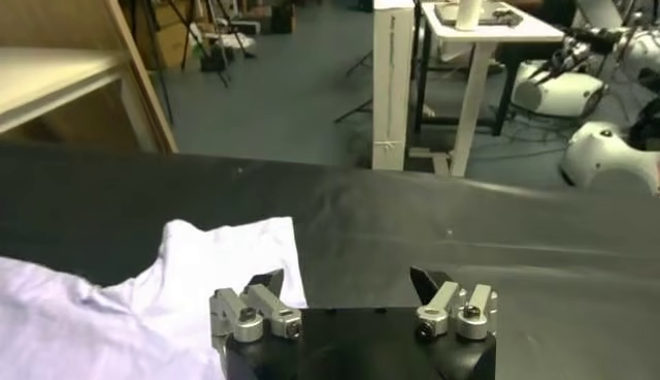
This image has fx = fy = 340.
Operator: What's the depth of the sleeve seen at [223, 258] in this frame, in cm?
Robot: 34.1
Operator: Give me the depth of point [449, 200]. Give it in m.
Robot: 0.405
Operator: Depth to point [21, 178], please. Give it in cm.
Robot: 48.0
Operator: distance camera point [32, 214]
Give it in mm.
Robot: 415
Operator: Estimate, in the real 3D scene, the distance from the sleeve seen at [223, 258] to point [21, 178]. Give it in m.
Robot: 0.373
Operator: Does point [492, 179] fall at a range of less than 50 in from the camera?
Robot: No
